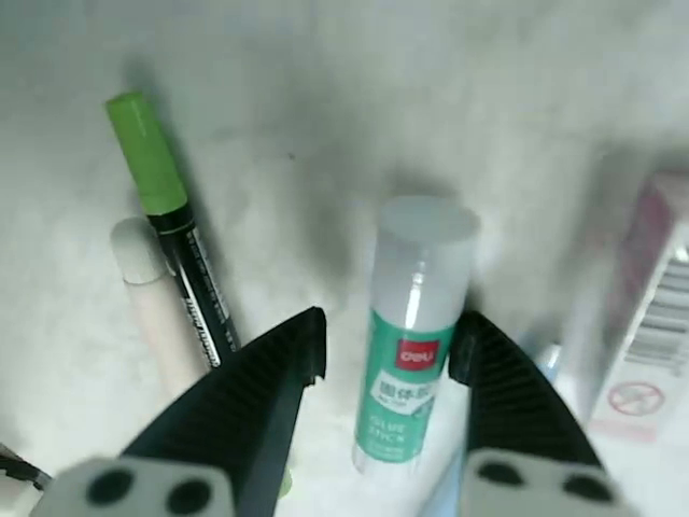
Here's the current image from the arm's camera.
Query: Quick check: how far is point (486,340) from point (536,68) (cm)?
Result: 6 centimetres.
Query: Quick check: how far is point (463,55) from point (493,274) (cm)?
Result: 6 centimetres.
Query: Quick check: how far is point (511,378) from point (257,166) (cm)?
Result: 9 centimetres.
